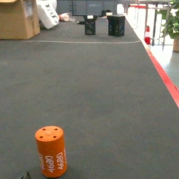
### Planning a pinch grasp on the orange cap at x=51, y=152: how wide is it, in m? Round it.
Around 0.04 m.

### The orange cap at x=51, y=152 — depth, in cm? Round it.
Around 36 cm.

